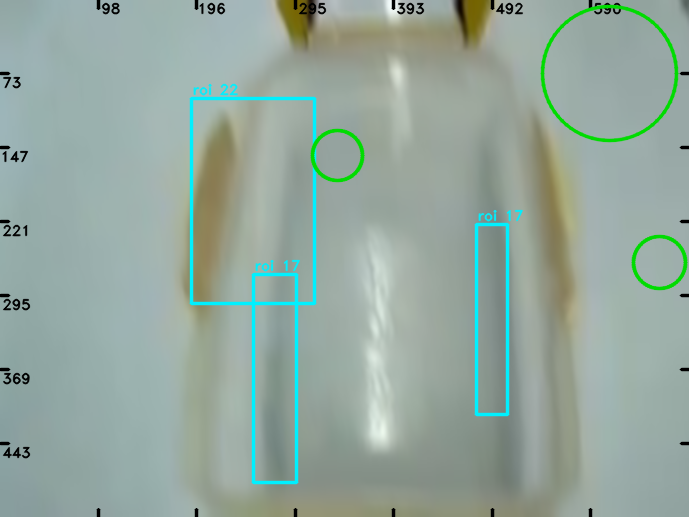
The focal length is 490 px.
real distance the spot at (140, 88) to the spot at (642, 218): 34 cm
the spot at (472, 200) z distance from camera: 20 cm
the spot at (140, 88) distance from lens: 32 cm
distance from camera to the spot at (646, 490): 17 cm
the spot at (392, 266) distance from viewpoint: 19 cm
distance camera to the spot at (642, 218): 23 cm
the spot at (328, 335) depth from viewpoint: 19 cm
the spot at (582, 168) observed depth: 24 cm
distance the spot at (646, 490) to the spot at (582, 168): 17 cm
